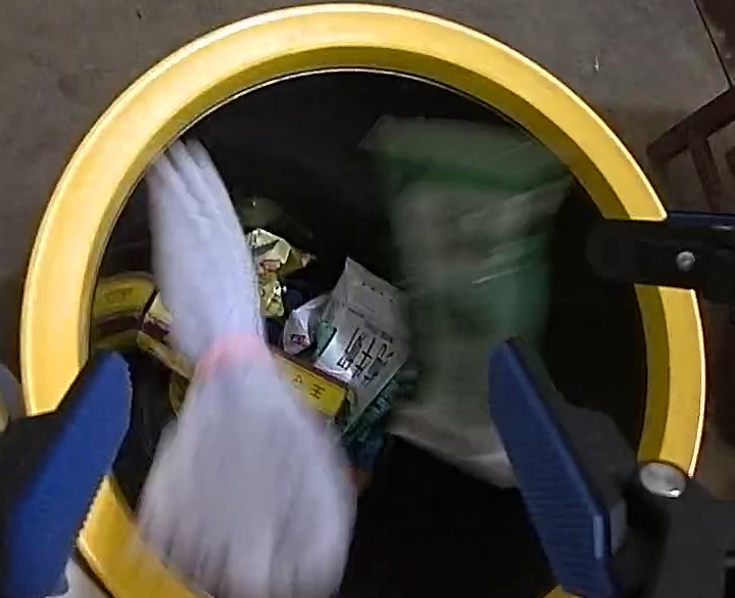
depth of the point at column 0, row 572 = 6 centimeters
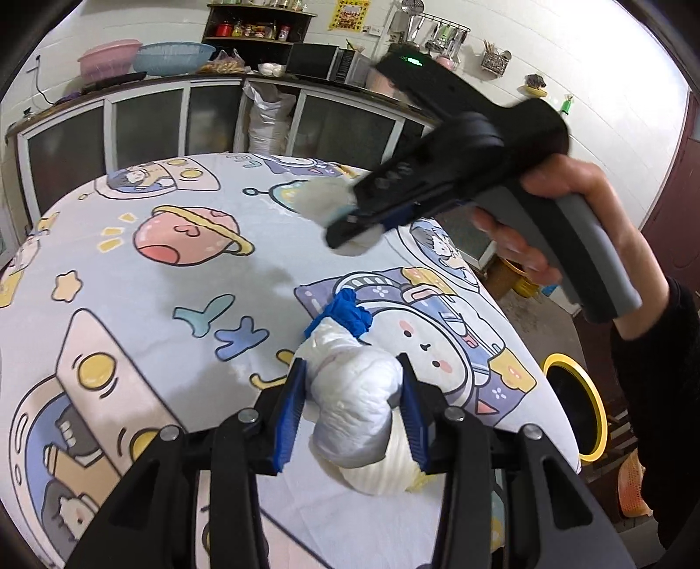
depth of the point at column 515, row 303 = 154 centimeters
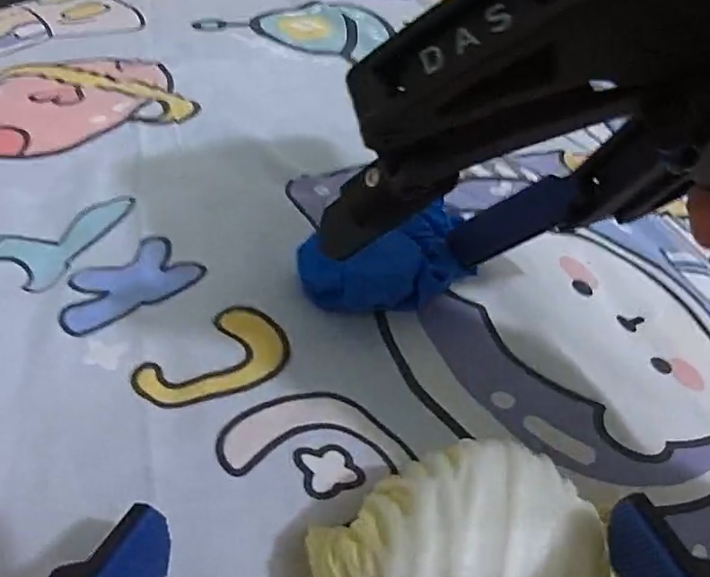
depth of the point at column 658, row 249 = 27 centimeters
